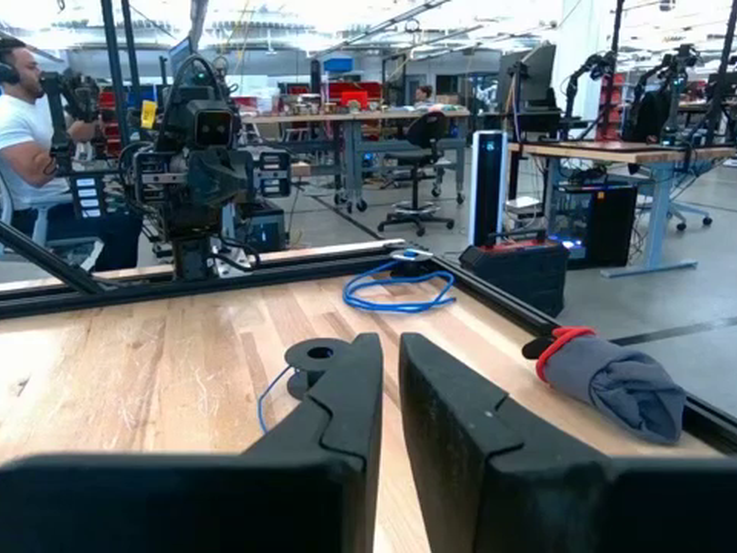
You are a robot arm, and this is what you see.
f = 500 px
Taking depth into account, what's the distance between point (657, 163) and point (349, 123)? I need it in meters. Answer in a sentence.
The distance of point (657, 163) from point (349, 123) is about 2.703 metres.
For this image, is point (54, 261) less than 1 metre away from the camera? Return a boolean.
true
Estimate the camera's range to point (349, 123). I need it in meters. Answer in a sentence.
The camera is separated from point (349, 123) by 4.756 metres.
